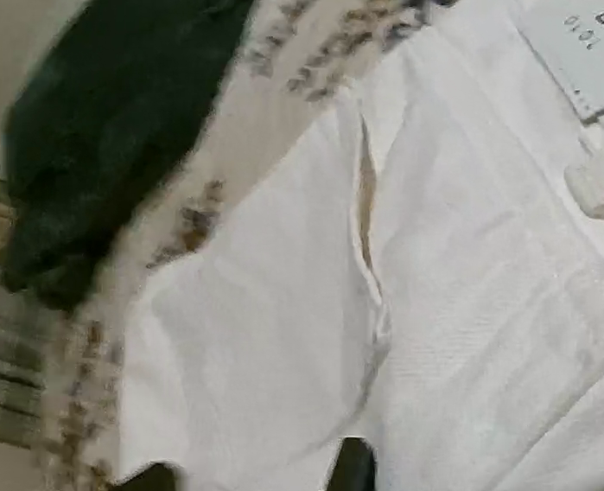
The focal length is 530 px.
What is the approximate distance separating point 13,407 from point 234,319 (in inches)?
57.79

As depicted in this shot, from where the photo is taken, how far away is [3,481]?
126.3 cm

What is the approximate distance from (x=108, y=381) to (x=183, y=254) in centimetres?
23.0

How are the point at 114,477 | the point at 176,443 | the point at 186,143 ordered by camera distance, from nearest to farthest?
1. the point at 176,443
2. the point at 114,477
3. the point at 186,143

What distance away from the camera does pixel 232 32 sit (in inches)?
38.17

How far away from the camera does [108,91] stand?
0.97 metres

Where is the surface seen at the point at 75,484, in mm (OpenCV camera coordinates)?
(-363, 335, 700)

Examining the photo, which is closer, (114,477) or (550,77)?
(550,77)

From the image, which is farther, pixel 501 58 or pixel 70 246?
pixel 70 246

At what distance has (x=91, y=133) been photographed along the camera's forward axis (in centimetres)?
96.2

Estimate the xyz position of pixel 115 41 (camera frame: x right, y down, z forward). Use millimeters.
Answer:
(-411, -429, 1022)

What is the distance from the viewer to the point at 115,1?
3.528 feet

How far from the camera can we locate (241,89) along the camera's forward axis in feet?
2.46

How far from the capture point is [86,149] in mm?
962

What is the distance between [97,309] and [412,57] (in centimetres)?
86.6

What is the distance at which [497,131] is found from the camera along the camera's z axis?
12.0 centimetres

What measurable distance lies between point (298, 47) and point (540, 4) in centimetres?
53.2

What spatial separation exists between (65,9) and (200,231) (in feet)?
3.94

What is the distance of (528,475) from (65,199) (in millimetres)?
1054

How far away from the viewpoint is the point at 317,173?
0.599ft

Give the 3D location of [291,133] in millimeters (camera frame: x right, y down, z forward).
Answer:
(-13, -108, 512)

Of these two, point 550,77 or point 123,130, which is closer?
point 550,77

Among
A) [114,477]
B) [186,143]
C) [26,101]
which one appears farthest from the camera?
[26,101]
